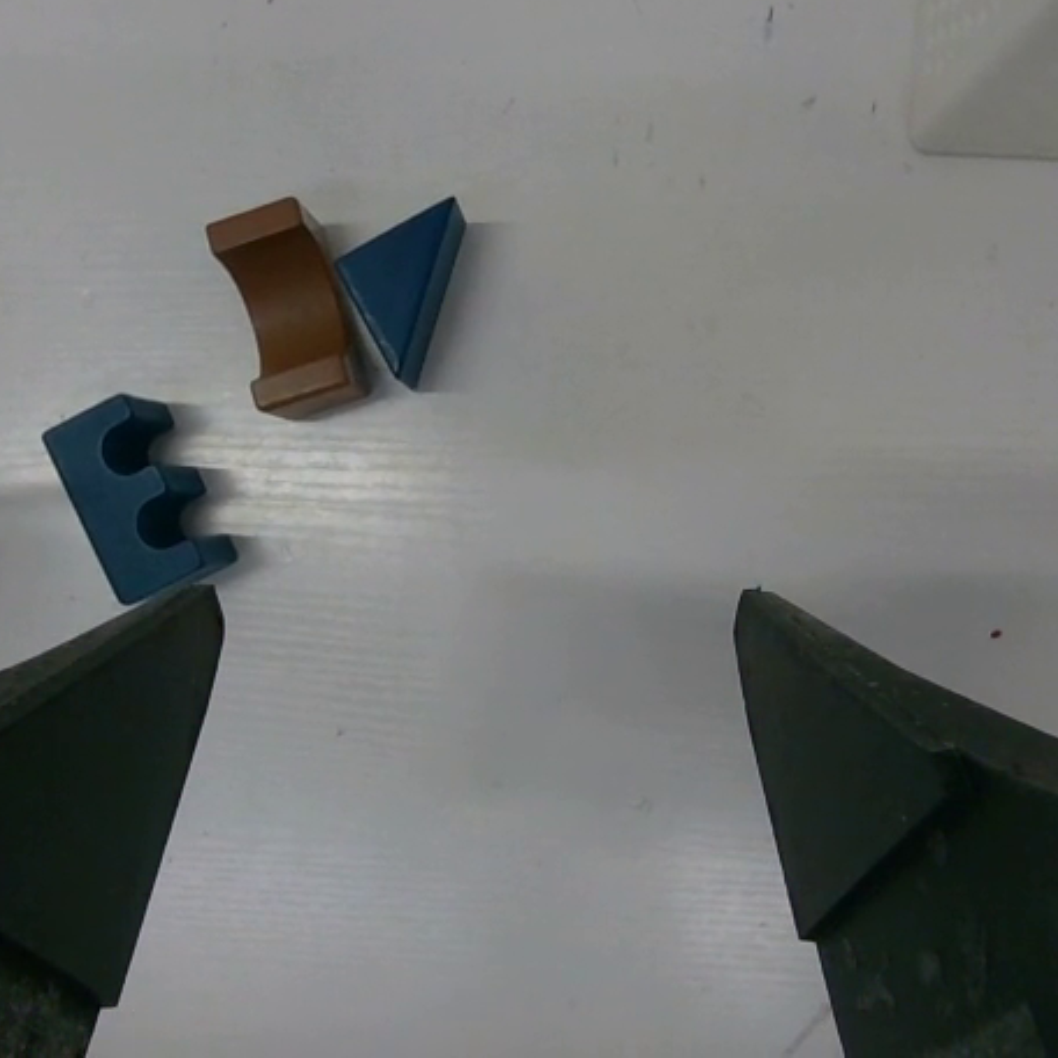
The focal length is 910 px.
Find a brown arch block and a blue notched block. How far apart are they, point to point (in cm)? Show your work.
Brown arch block: pixel (267, 247), depth ≈ 27.4 cm
Blue notched block: pixel (128, 502), depth ≈ 27.2 cm
Gap in the image plane ≈ 8.7 cm
Depth gap = 27.4 - 27.2 = 0.2 cm
Total distance = √(gap in the image plane² + depth gap²) = √(8.7² + 0.2²) = 8.7 cm
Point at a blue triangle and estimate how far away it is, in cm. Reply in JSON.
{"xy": [397, 274], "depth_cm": 26.7}
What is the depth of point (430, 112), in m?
0.295
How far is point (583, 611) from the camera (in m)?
0.291
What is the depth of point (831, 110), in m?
0.286
